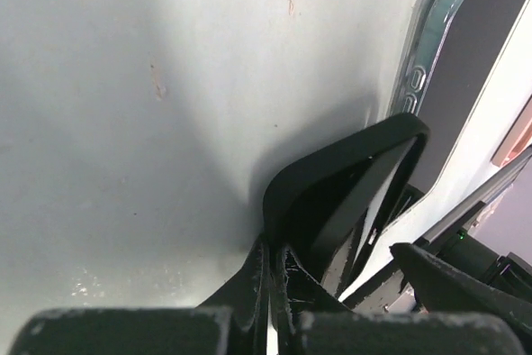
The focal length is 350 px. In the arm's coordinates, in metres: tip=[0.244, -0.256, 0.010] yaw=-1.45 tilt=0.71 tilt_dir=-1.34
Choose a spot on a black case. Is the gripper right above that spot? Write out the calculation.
Black case: pixel (292, 185)
Spot straight below the gripper: (265, 241)
Error right in the picture ≈ 0.006 m
Error up in the picture ≈ 0.035 m
Picture right, in the arm's axes = (cos(yaw), sin(yaw)) = (cos(-1.45), sin(-1.45)) = (0.121, -0.993)
Picture up, in the arm's axes = (-sin(yaw), cos(yaw)) = (0.993, 0.121)
Move = error right * picture right + error up * picture up = 0.006 * (0.121, -0.993) + 0.035 * (0.993, 0.121) = (0.035, -0.002) m
New position = tip + move = (0.244, -0.256) + (0.035, -0.002) = (0.279, -0.258) m
Length of the move = sqrt(0.035^2 + (-0.002)^2) = 0.035 m
Lined up (within 0.02 m)? 0.035 >= 0.02, so no
